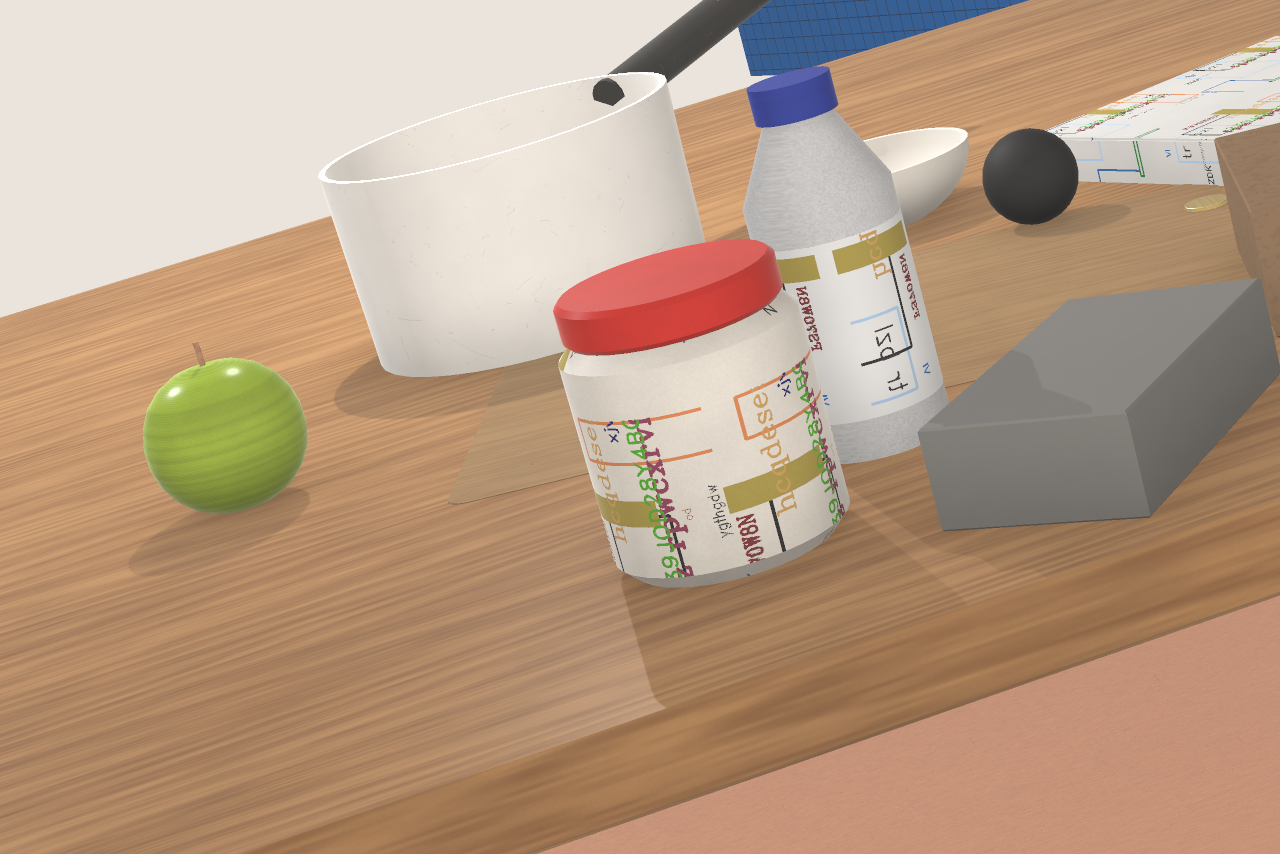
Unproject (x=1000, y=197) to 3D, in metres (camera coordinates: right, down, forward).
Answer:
(0.160, -0.102, 1.261)

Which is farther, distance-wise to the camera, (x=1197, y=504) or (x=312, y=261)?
(x=312, y=261)

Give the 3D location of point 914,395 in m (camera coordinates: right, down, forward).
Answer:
(0.097, -0.011, 1.005)

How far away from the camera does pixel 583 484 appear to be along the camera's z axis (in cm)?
107.6

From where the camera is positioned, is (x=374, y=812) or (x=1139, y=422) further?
(x=1139, y=422)

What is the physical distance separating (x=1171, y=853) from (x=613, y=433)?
148.5 cm

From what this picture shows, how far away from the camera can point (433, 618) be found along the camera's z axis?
96.9cm

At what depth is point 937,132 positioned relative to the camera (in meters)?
1.380

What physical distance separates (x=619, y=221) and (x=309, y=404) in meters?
0.170

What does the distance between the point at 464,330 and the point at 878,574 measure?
436 millimetres

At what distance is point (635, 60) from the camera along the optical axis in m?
1.407

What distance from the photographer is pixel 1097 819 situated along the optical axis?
7.836 ft

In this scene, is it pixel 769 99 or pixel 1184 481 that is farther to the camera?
pixel 769 99

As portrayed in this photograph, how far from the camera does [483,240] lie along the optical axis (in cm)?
127.2

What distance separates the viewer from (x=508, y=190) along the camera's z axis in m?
1.265

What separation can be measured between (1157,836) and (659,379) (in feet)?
5.015

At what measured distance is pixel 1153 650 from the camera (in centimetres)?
270.3
